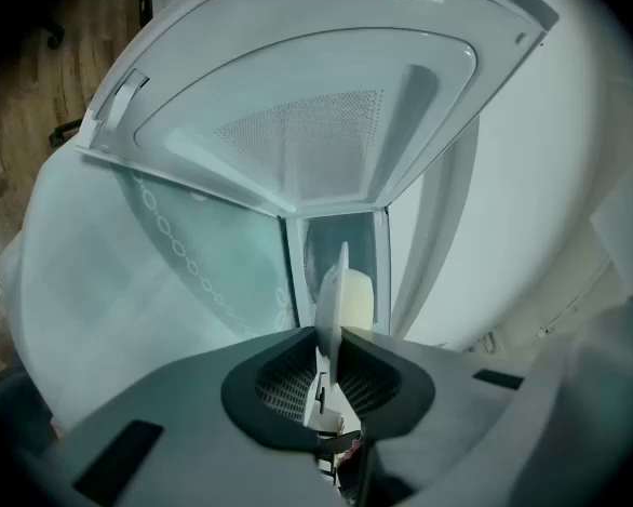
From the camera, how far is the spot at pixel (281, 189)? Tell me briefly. Close to 0.220m.
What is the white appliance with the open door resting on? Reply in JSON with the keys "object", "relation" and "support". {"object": "white appliance", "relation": "on", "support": "white table"}
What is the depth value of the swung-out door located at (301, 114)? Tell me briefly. Maybe 0.087m.
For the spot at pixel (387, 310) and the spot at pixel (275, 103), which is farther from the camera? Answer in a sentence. The spot at pixel (387, 310) sits farther back.
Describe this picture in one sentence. A wide-angle view from above a gripper shows it holding a pale object in front of a white microwave-like appliance with its door open, with a wood-look floor visible in the upper left corner.
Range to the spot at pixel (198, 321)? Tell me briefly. Close to 0.153m.
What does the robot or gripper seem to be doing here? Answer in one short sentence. It seems to be moving a pale object it is holding into or out of an open microwave.
